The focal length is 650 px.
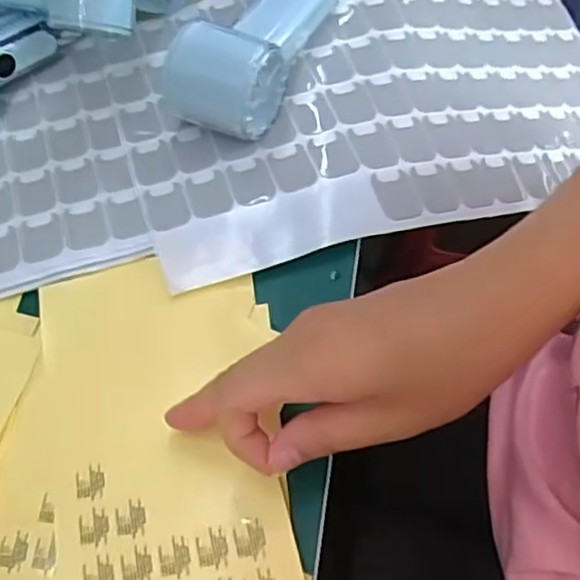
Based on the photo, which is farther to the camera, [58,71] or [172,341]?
[58,71]

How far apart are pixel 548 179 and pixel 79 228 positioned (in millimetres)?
298

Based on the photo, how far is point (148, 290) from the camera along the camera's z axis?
0.35 meters

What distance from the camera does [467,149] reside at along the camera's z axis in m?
0.42

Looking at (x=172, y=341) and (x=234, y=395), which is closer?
(x=234, y=395)

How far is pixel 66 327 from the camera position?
13.60 inches

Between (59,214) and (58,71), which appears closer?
(59,214)

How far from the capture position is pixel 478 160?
419mm

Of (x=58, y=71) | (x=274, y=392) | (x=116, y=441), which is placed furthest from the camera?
(x=58, y=71)

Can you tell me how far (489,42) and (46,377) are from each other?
0.39m

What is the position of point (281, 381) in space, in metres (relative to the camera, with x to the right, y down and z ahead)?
(-0.003, 0.034, 0.240)

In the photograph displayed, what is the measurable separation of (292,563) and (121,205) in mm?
226

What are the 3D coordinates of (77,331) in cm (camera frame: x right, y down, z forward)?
(-11.5, 2.2, 34.4)

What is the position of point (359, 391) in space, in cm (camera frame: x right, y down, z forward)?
(2.5, 3.7, 23.8)

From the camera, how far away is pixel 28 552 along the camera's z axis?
281 mm

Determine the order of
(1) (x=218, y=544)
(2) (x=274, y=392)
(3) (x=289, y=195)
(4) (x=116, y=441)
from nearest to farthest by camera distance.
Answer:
(2) (x=274, y=392) < (1) (x=218, y=544) < (4) (x=116, y=441) < (3) (x=289, y=195)

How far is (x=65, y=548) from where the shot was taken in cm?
28.1

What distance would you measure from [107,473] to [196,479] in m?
0.04

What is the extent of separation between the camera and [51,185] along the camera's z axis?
0.40 metres

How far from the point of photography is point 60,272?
14.33 inches

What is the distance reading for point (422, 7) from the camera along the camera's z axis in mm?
477

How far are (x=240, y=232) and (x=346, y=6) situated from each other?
8.16 inches

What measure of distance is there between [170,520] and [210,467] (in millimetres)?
31
